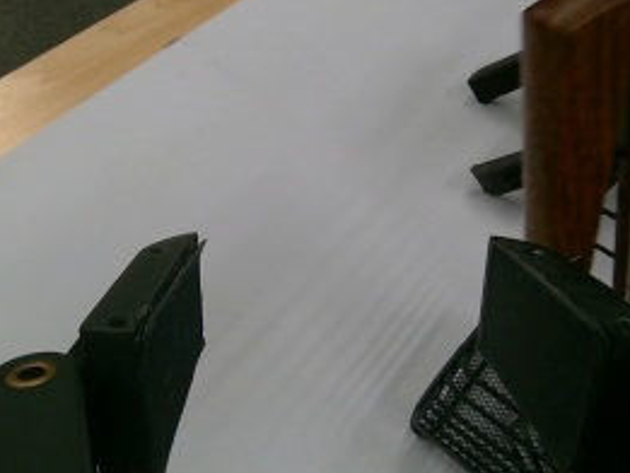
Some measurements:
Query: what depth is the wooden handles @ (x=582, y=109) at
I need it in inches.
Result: 3.4 in
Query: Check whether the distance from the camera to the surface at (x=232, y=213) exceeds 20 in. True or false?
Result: False
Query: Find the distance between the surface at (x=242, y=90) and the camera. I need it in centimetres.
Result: 35.7 cm
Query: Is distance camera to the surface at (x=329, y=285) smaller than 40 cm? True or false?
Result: True
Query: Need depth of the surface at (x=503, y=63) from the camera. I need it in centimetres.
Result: 35.0 cm
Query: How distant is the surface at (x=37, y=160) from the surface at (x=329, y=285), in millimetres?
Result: 190 mm
